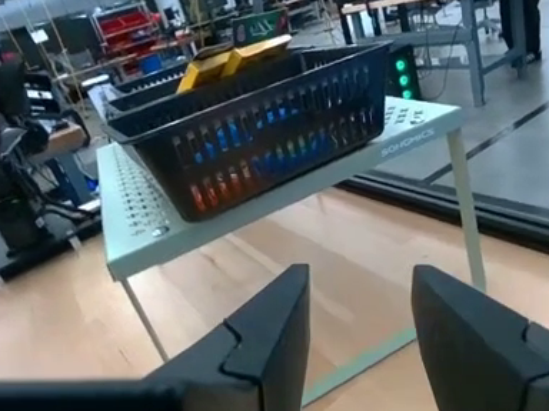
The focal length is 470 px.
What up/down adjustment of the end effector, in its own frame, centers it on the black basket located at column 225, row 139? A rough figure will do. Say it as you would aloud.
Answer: up by seven millimetres
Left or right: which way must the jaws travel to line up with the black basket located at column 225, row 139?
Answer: left
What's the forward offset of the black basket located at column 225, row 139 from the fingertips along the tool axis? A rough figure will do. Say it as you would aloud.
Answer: one hundred twenty-seven millimetres
